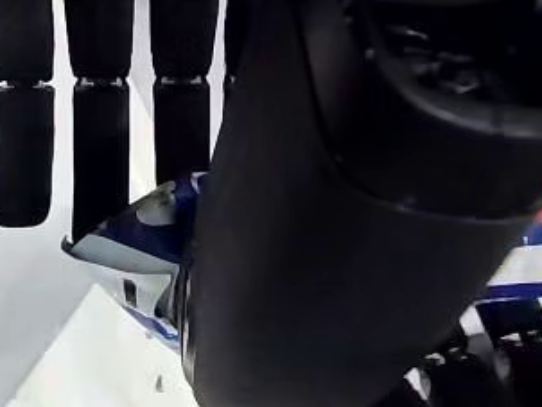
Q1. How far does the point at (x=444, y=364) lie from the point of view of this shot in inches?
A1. Looks like 5.8 in.

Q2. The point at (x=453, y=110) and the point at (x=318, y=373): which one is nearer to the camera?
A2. That's the point at (x=453, y=110).

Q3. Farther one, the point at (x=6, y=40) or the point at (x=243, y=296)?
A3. The point at (x=6, y=40) is farther.

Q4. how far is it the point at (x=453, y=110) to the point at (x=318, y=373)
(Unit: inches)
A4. That's roughly 1.7 in.

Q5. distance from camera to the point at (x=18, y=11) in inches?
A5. It's about 4.2 in away.

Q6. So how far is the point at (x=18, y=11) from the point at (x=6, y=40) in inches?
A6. Roughly 0.3 in.

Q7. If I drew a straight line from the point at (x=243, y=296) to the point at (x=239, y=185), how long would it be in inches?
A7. It's about 0.6 in.

